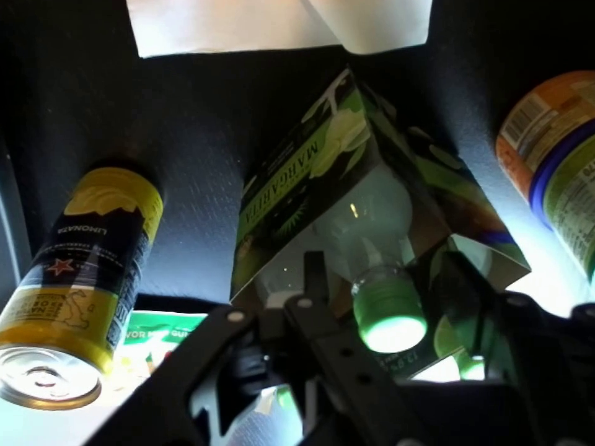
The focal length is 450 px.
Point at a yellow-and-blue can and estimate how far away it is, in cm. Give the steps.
Location: (84, 267)
Endpoints: (26, 407), (126, 169)
Size in the image = sqrt((126 - 26)^2 + (407 - 169)^2) = 258 px
True size: about 14.5 cm
Depth = focal length * true size / size in the image = 450 * 14.5 / 258 = 25.3 cm
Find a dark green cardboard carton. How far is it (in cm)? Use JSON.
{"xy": [287, 192], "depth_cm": 23.2}
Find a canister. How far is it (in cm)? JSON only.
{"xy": [592, 180], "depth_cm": 22.3}
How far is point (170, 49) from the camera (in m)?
0.255
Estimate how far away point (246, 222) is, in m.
0.260
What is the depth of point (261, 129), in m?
0.292
